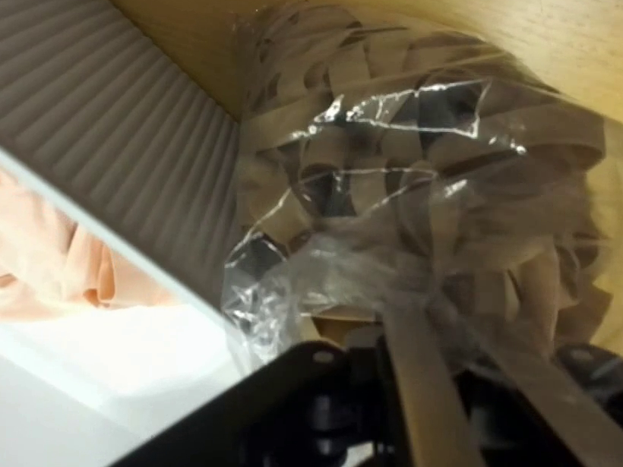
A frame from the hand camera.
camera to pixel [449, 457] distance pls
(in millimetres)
Somewhere near 80 millimetres.
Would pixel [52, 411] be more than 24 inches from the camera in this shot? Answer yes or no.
No.
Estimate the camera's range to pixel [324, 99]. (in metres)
Depth: 0.180 metres.
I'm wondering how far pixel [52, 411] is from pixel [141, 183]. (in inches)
12.1 inches or so.
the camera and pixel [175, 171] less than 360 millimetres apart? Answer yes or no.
Yes.
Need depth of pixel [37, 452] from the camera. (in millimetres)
Looks like 401 millimetres.
